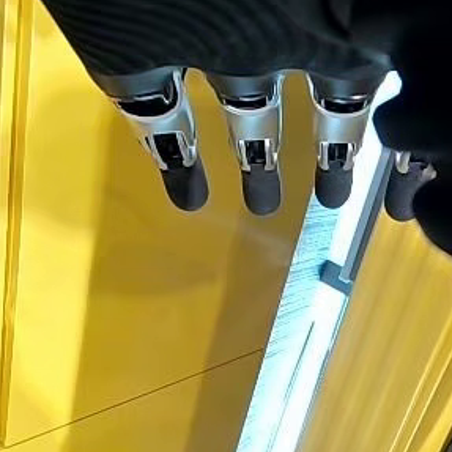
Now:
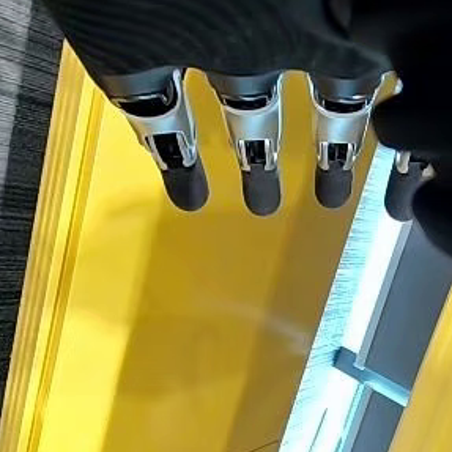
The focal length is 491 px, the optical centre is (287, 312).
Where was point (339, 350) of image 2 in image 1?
[325, 263]
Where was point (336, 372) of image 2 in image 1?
[322, 285]
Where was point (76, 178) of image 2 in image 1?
[13, 63]
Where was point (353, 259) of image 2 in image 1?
hidden
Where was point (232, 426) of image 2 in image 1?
[213, 334]
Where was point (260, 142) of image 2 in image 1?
on the gripper
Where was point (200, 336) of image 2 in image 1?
[172, 242]
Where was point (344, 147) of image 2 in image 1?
on the gripper
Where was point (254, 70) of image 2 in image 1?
on the gripper
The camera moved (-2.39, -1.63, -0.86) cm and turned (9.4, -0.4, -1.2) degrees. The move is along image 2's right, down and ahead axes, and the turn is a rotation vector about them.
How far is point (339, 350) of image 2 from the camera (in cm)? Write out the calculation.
Same point in image 1: (325, 263)
Lens distortion: small
Without the rotation = (325, 263) rotated by (-9.4, 0.4, 1.2) degrees = (329, 345)
Disparity in x = 329 - 339 = -10 px
Pixels from centre = 329 - 287 = 42 px
Depth = (focal length · move right - pixels from centre · move ahead) / disparity = (491 · (-2.39) - 42 · (-0.86)) / (-10) = (-1173.49 - (-36.12)) / (-10) = -1137.37 / (-10) = 113.7 cm
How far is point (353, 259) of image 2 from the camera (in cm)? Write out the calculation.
Same point in image 1: hidden, so can't triangulate
Depth ≈ 99.6 cm
